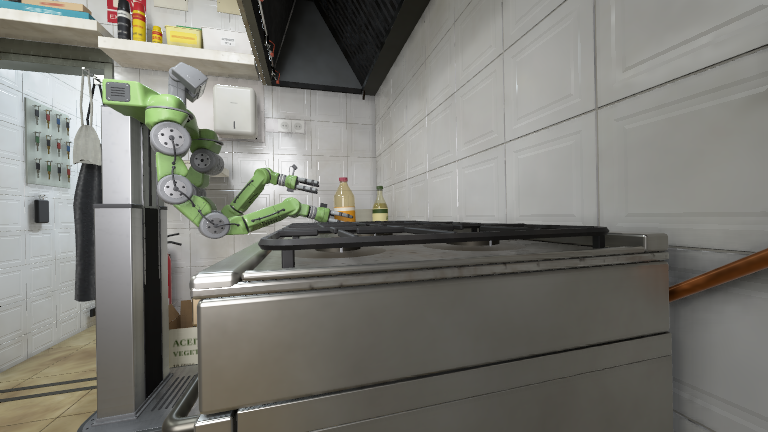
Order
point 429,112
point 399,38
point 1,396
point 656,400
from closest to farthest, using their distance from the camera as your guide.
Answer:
point 656,400 → point 429,112 → point 399,38 → point 1,396

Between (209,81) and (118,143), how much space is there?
0.983 m

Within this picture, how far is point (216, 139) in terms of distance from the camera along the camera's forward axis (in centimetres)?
137.9

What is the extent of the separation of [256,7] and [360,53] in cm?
65.5

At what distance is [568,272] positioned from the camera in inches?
13.46

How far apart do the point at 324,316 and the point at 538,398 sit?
0.267m

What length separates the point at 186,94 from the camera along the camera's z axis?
1.226 meters

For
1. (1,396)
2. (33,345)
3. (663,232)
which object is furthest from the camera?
(33,345)

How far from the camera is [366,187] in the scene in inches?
81.22

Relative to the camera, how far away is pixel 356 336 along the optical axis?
273mm

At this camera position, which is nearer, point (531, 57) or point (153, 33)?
point (531, 57)

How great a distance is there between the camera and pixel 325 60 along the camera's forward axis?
1.984m

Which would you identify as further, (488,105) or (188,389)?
(488,105)

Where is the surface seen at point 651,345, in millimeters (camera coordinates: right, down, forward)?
(352, 170, 377)

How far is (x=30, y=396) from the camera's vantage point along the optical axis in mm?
1554

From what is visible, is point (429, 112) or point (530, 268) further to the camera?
point (429, 112)

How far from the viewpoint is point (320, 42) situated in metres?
1.975

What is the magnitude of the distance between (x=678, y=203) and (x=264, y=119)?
1.994 meters

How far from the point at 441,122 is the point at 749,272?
0.899m

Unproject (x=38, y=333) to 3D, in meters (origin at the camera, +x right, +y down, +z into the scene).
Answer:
(-2.495, 0.849, 2.072)

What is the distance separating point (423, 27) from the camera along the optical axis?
1.239 metres

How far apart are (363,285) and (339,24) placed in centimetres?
199.4

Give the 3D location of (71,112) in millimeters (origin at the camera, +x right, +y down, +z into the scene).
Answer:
(-2620, -868, 2406)
